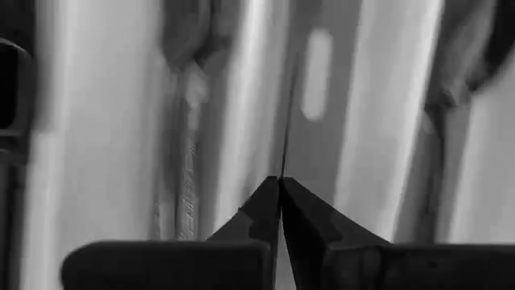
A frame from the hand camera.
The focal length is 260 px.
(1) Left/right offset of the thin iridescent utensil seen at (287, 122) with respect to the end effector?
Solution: right: 0.4 cm
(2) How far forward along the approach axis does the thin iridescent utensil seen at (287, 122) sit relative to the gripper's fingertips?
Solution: about 2.4 cm
